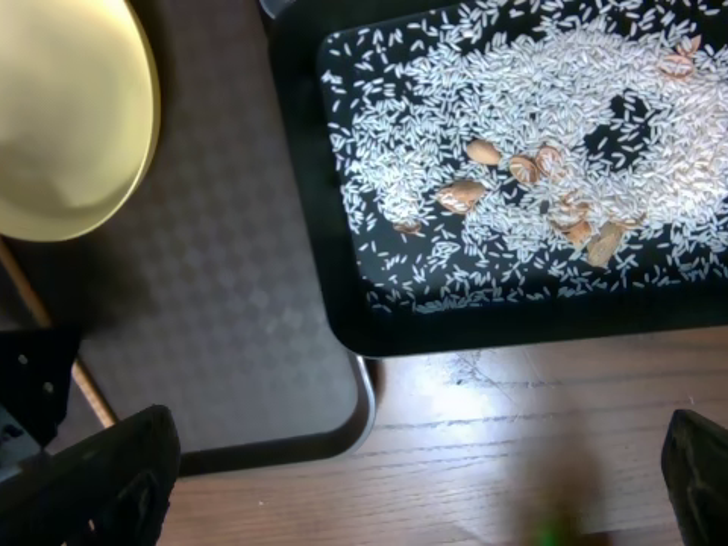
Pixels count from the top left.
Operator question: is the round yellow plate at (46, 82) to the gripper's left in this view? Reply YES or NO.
YES
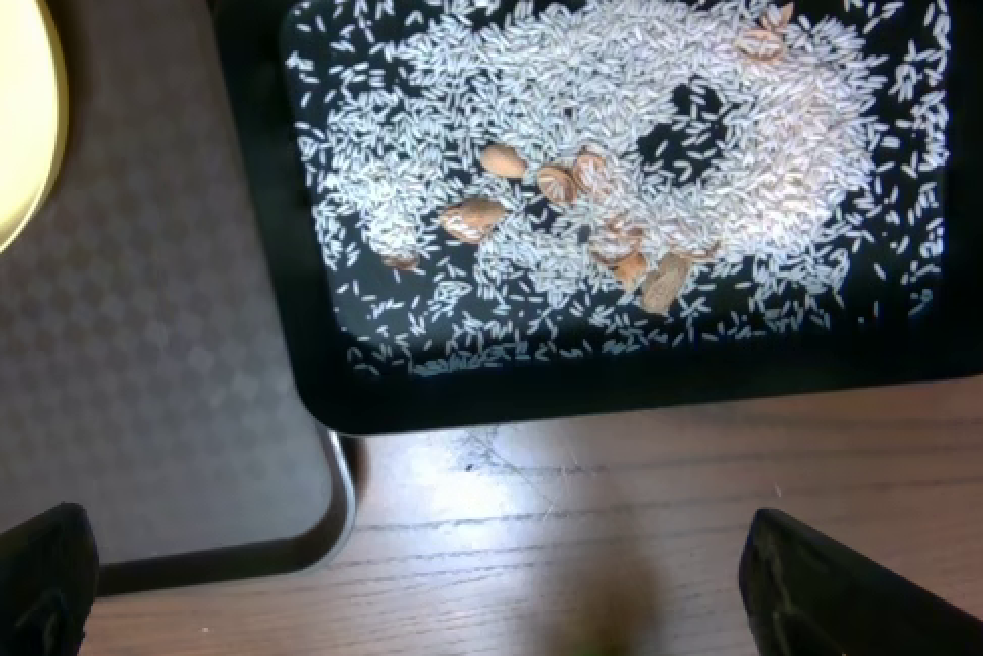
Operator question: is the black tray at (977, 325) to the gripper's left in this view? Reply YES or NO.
NO
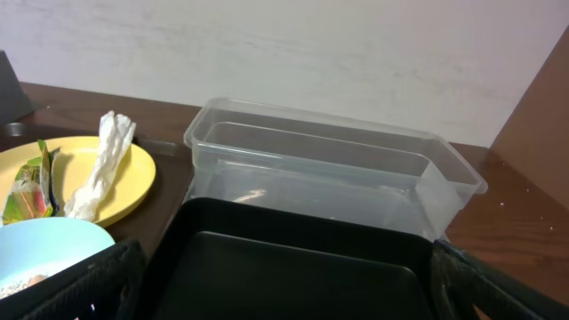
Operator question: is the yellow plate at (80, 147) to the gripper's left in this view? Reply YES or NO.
YES
